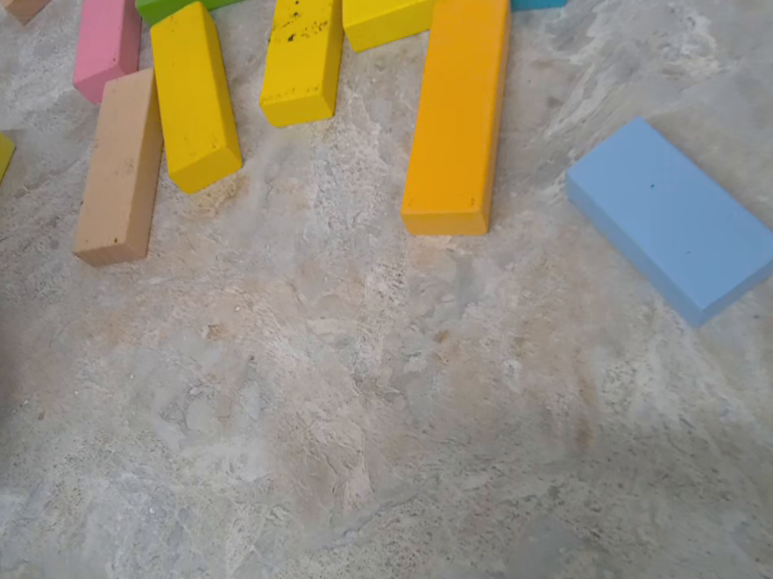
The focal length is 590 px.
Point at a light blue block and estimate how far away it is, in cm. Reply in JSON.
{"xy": [676, 216], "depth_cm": 17.7}
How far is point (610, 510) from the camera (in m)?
0.172
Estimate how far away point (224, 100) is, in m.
0.270
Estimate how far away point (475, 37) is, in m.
0.225
